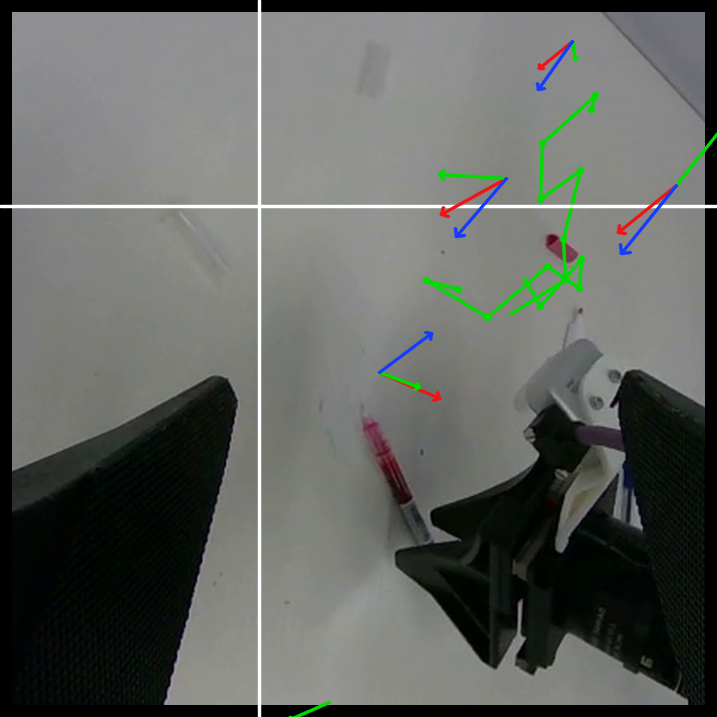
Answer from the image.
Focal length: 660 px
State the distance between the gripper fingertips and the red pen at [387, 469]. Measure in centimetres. 25.3 cm
